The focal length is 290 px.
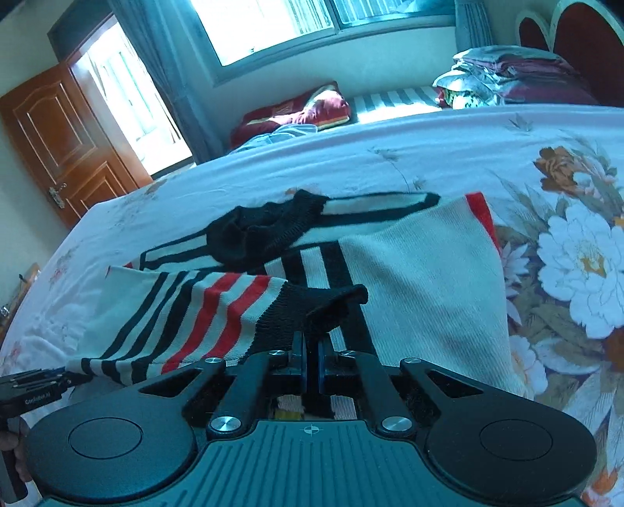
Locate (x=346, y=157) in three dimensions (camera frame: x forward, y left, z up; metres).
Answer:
(0.398, -0.050, 0.162)

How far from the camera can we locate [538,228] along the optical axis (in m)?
0.212

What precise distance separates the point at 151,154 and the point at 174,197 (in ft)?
11.703

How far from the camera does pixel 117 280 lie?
0.348 metres

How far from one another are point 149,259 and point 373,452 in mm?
413

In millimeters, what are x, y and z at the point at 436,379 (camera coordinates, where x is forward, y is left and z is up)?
(76, -37, -32)

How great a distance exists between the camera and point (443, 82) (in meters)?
1.030

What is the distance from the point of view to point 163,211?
48.9 cm

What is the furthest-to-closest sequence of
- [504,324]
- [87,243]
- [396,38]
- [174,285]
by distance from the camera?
[396,38] > [87,243] > [174,285] > [504,324]

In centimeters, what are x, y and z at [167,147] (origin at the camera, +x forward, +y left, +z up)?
(327.1, 190.9, 160.8)

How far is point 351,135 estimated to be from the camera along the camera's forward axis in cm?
43.8

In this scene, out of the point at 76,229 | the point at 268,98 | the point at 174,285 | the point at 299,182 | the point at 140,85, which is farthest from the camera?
the point at 140,85

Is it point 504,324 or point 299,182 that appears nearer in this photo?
point 504,324

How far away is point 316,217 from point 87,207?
2370 millimetres

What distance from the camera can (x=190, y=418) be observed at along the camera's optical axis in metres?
0.062

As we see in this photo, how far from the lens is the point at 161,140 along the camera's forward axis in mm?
3268

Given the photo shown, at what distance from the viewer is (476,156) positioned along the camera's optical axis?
0.308 meters

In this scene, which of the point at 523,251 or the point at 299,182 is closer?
the point at 523,251

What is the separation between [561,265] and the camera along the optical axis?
0.590 ft

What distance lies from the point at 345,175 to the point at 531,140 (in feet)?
0.928

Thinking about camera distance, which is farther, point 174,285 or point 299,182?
point 299,182

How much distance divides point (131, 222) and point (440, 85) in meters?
1.330

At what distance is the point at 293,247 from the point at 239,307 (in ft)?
0.307
